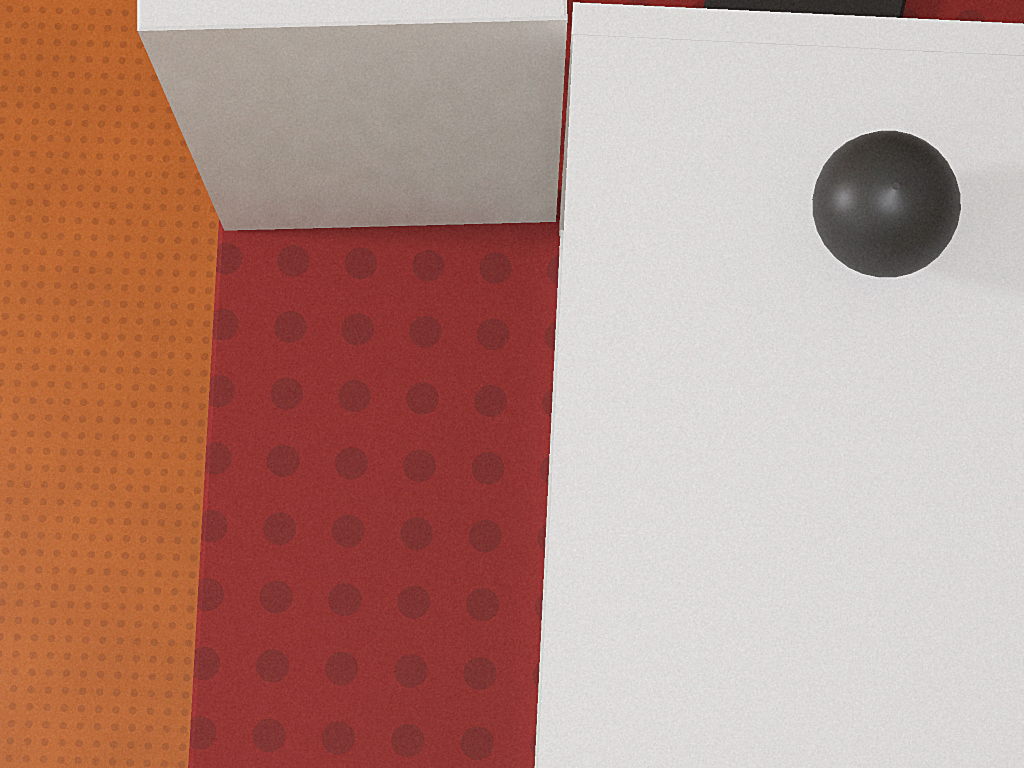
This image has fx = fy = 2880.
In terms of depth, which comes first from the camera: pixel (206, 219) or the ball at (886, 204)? the ball at (886, 204)
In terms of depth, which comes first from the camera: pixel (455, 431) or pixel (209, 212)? pixel (455, 431)
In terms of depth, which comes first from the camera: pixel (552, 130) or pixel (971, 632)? pixel (971, 632)
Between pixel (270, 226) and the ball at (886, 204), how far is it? 14 inches
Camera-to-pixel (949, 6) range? 45 inches
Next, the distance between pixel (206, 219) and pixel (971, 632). 45 inches
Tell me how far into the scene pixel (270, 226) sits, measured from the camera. 44 inches
